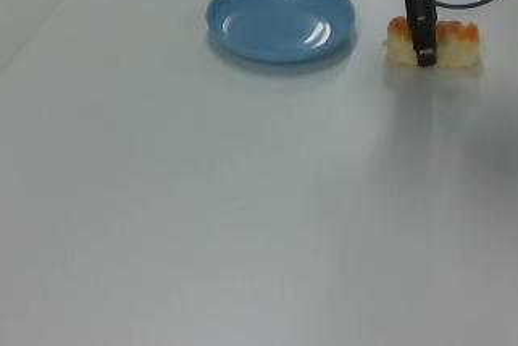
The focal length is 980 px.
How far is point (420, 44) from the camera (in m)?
1.181
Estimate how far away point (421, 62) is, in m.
1.216
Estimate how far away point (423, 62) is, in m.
1.216
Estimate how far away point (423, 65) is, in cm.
122.1
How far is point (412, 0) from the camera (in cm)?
116.0
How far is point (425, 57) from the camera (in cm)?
121.1
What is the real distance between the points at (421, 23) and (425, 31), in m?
0.016
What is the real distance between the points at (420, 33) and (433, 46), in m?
0.029
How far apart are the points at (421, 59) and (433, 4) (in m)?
0.074
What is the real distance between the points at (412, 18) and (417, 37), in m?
0.031
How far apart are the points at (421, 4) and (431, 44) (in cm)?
5.2
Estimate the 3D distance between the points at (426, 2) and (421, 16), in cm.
2.4
